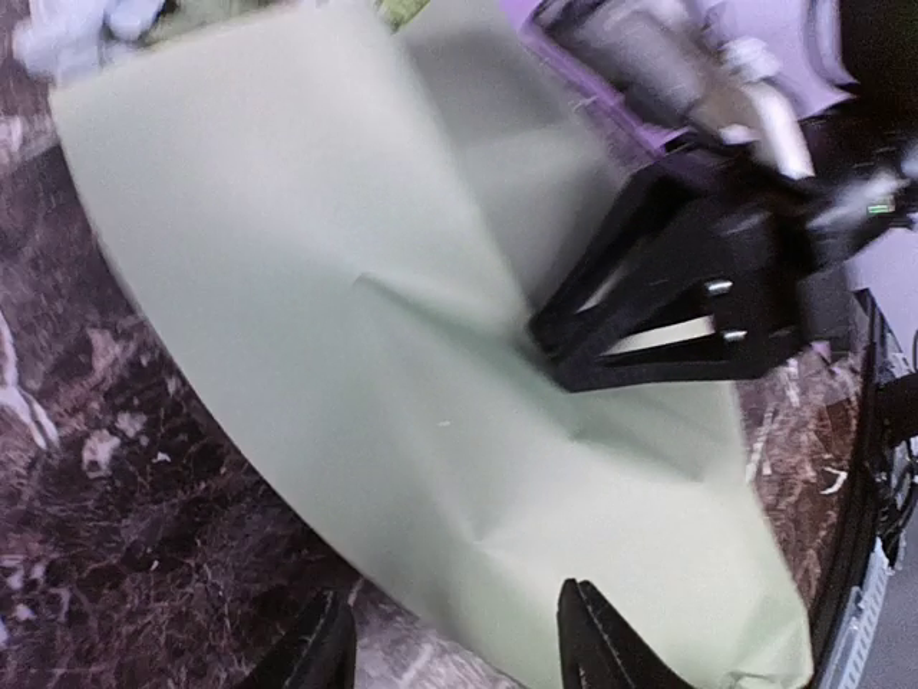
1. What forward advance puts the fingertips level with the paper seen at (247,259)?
8.2 centimetres
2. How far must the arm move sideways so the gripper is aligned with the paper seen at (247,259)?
6.6 centimetres to the left
